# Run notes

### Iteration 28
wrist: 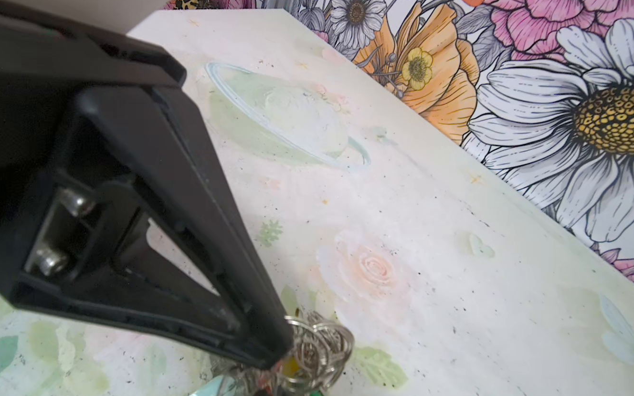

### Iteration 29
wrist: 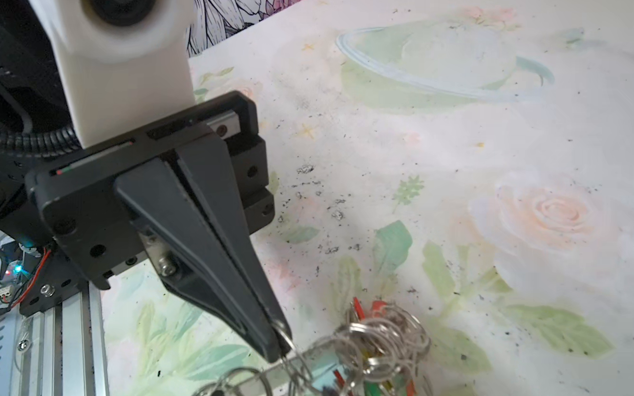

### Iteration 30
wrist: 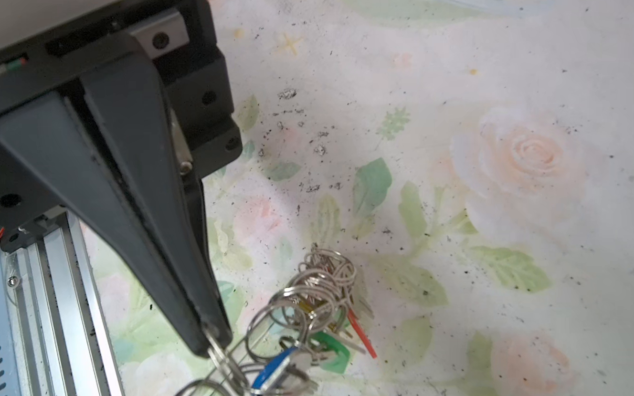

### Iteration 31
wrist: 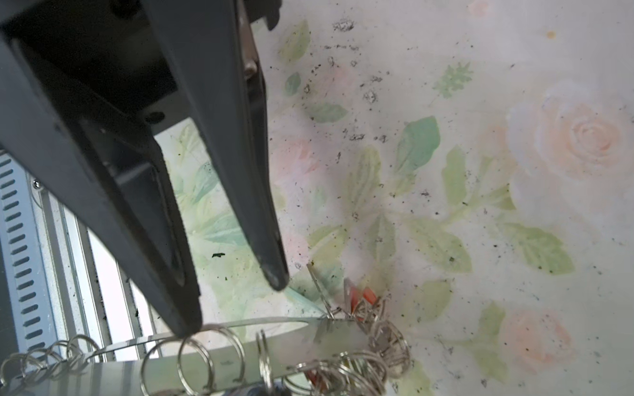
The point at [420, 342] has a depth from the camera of 9.9 inches.
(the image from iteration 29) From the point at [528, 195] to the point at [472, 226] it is 2.2 inches.
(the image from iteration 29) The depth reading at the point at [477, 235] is 11.0 inches.
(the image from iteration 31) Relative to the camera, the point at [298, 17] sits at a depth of 12.4 inches.
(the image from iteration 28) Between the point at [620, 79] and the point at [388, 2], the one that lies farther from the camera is the point at [388, 2].
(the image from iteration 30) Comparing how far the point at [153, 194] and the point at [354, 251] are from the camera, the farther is the point at [354, 251].
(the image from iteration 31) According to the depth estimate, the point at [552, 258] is 10.5 inches from the camera.
